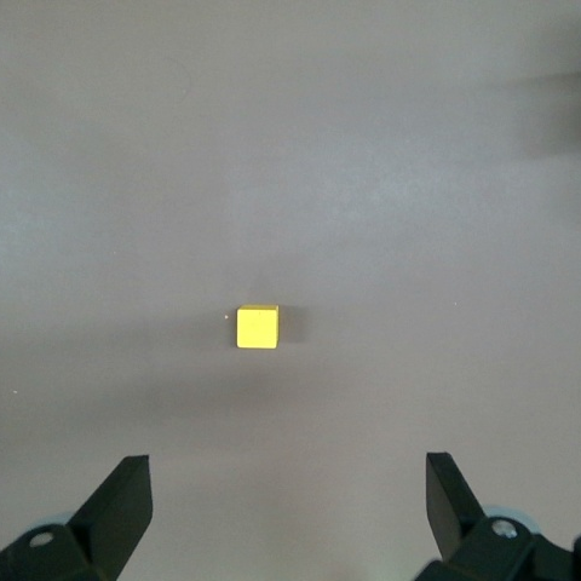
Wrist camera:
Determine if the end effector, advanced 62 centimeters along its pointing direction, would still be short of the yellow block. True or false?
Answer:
false
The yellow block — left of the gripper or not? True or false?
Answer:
true
